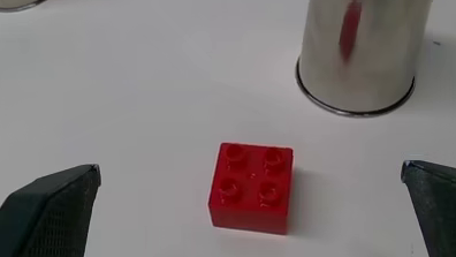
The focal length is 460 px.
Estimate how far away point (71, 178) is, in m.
0.090
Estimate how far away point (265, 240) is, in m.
0.180
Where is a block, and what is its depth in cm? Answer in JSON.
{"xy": [252, 189], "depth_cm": 17.4}
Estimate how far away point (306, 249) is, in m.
0.174
